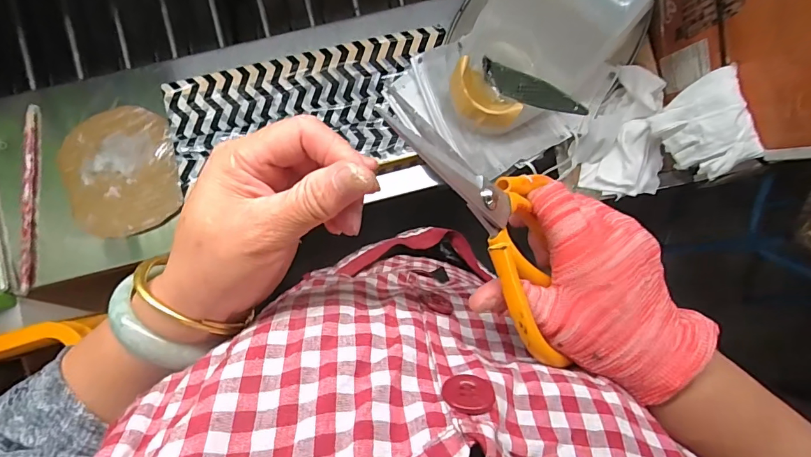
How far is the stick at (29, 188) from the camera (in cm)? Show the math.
Endpoints: (33, 104), (26, 294)
True size ≈ 23.3 cm
Size in pixels = √((33 - 26)² + (294 - 104)²) = 190 px
Focal length ≈ 420 px
Distance from the camera = focal length × true size / size in pixels = 420 × 23.3 / 190 = 51.5 cm
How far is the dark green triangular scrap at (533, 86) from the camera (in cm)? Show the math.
Endpoints: (482, 67), (589, 111)
True size ≈ 11.7 cm
Size in pixels = √((589 - 482)² + (111 - 67)²) = 116 px
Distance from the camera = focal length × true size / size in pixels = 420 × 11.7 / 116 = 42.4 cm
